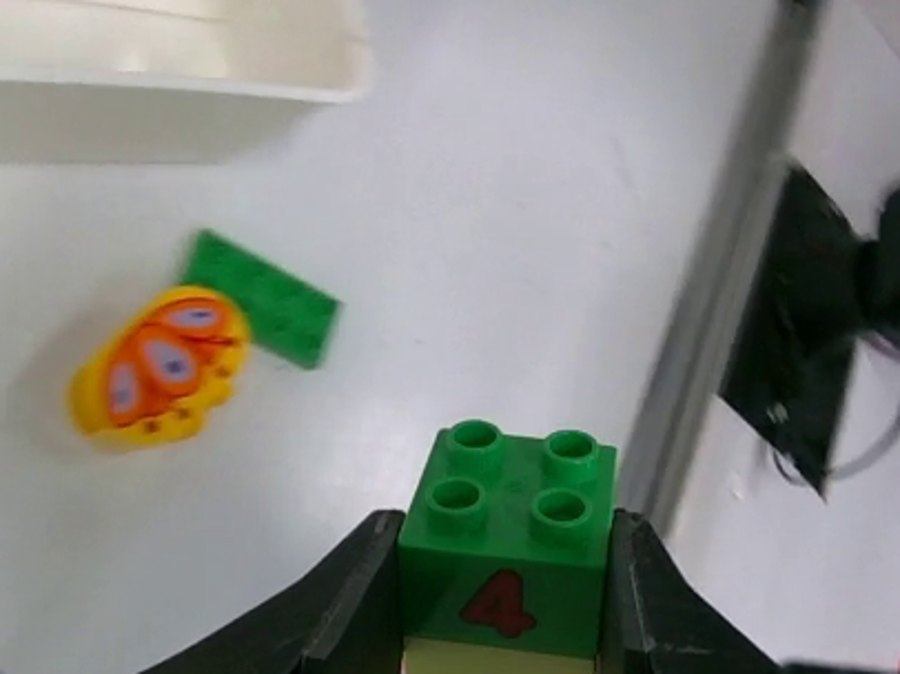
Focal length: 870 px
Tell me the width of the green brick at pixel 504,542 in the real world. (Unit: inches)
Just about 1.2 in.

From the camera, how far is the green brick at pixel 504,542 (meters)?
It's about 0.130 m away.

